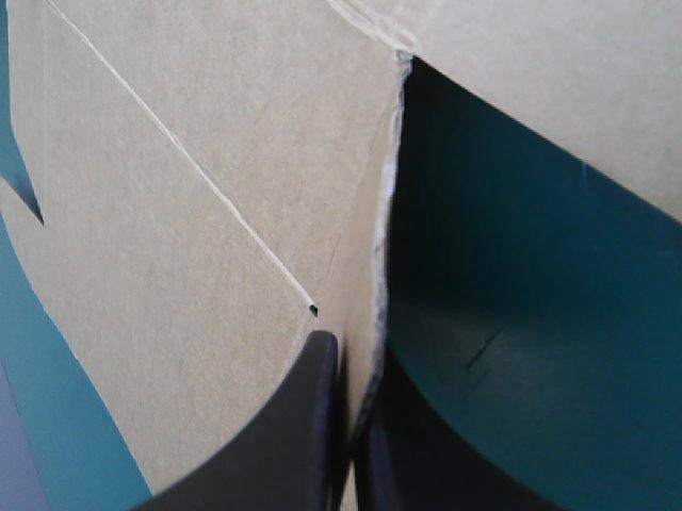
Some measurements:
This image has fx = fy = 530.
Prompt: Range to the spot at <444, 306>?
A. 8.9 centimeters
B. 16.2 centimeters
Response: B. 16.2 centimeters

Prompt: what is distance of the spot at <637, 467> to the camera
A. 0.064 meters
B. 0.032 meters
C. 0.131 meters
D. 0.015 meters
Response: C. 0.131 meters

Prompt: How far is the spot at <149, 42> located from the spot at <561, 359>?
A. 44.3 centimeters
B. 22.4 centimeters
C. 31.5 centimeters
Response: B. 22.4 centimeters

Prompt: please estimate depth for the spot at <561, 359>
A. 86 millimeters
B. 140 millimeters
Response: B. 140 millimeters

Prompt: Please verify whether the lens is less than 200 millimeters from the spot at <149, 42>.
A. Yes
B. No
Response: B. No

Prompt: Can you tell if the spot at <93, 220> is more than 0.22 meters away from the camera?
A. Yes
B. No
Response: A. Yes

